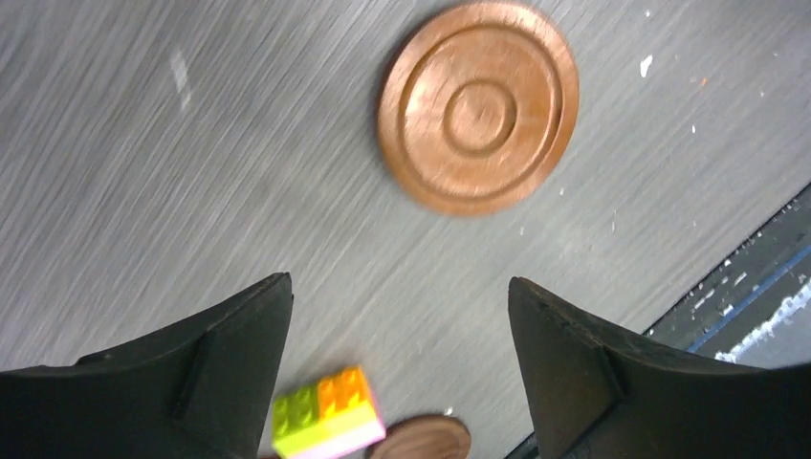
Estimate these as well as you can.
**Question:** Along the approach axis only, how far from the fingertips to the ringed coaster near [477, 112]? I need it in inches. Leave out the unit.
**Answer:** 4.0

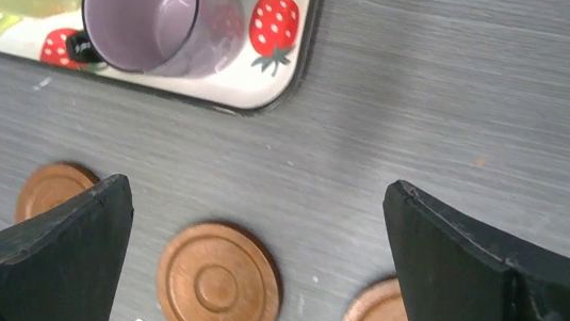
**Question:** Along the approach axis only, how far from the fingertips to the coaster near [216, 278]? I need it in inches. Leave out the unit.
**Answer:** 2.7

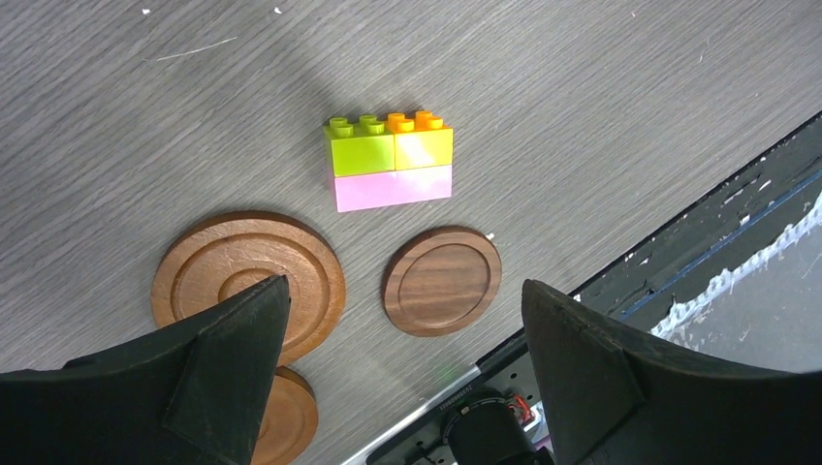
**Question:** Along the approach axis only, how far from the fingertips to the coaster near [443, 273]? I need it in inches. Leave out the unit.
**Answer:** 3.3

